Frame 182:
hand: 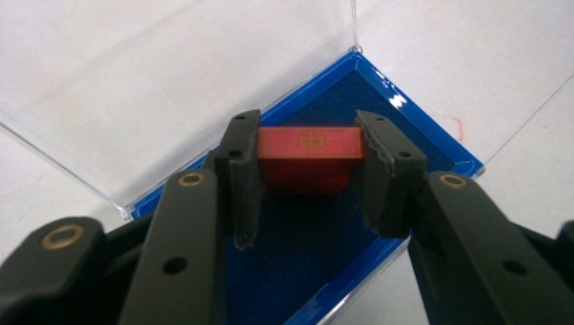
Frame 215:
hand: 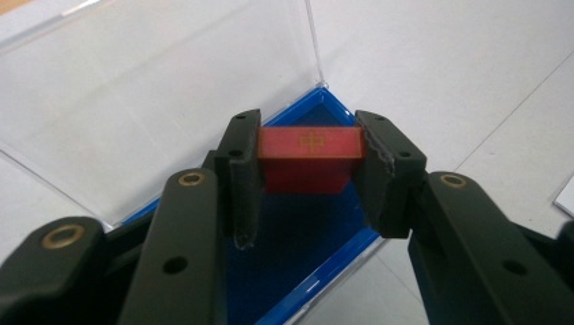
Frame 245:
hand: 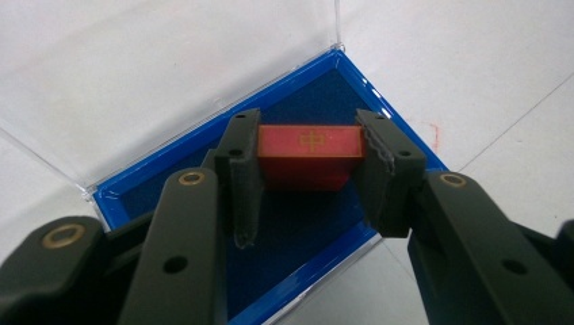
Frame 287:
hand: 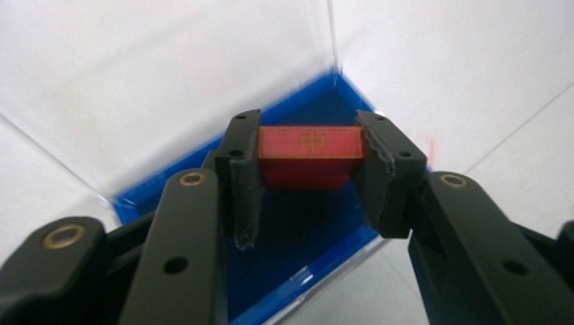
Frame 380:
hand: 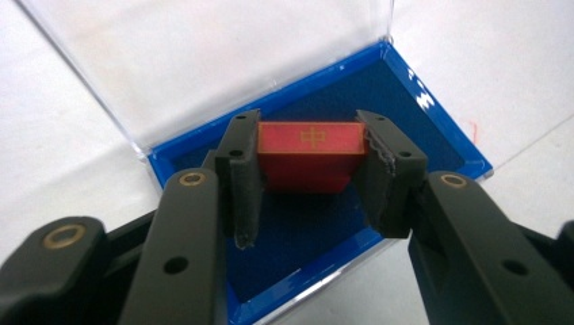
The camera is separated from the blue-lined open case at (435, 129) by 14 cm.
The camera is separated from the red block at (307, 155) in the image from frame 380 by 9 cm.
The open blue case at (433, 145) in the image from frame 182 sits 13 cm from the camera.
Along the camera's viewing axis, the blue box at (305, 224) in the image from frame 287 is 13 cm out.
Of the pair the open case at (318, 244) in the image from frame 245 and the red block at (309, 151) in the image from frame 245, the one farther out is the open case.
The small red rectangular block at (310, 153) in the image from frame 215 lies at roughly 10 cm from the camera.
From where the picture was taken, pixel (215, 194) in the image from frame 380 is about 7 cm away.
